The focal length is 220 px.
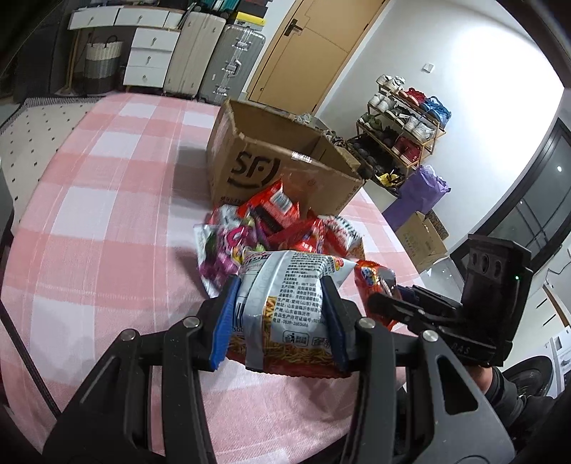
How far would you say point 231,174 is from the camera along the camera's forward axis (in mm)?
270

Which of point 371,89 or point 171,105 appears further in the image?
point 371,89

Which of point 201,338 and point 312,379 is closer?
point 201,338

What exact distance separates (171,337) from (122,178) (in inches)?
11.78

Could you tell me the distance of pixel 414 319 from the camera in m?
0.18

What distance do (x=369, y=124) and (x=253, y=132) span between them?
202.4cm

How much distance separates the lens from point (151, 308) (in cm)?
18.4

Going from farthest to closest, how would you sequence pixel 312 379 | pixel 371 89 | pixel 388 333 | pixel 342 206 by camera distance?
pixel 371 89 > pixel 342 206 > pixel 312 379 > pixel 388 333

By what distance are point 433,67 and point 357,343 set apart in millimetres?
2777

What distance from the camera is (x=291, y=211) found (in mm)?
298

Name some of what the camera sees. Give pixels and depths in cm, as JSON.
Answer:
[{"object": "shoe rack", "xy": [403, 125], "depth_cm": 155.8}, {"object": "open cardboard box", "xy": [286, 161], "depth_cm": 27.3}, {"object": "pink checked tablecloth", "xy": [107, 214], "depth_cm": 21.8}, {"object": "purple bag", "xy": [421, 196], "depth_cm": 149.3}]

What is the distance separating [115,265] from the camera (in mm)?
190

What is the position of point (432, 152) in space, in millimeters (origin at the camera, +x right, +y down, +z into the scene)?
(1441, -681, 1606)

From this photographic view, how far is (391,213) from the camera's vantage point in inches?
68.48

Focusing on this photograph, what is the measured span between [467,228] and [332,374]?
85.53 inches

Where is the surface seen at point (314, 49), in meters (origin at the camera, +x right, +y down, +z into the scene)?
(0.492, -2.383, 2.239)

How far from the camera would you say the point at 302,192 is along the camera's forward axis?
1.051 ft

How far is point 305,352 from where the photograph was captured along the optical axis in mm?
84
